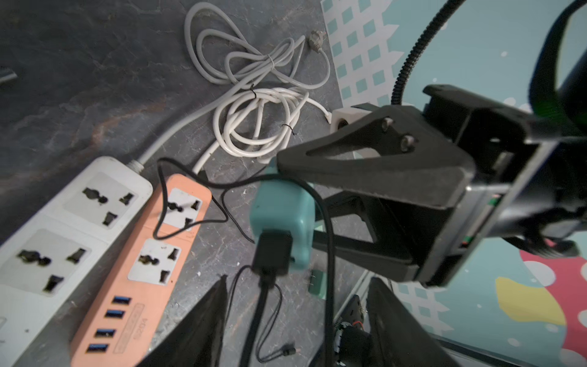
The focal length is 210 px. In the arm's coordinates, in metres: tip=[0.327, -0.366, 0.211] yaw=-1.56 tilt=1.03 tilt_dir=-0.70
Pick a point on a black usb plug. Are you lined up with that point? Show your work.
Black usb plug: at (271, 254)
Going straight down, the gripper lands at: (175, 261)
Offset right in the image ≈ -0.022 m (measured parallel to the ground, though from here the point appears right of the landing spot)
Offset up in the image ≈ 0.018 m
Image right, in the arm's axes = (cos(yaw), sin(yaw)) = (cos(-1.56), sin(-1.56)) = (0.011, -1.000)
Image up, in the arm's axes = (-sin(yaw), cos(yaw)) = (1.000, 0.011)
Move = offset right · image right + offset up · image up = -0.022 · (0.011, -1.000) + 0.018 · (1.000, 0.011) = (0.018, 0.022) m
Goal = tip + move = (0.327, -0.366) + (0.018, 0.022) = (0.345, -0.344) m
Distance to move = √(0.018² + 0.022²) = 0.028 m
Lined up (within 0.02 m)? 0.028 ≥ 0.02, so no
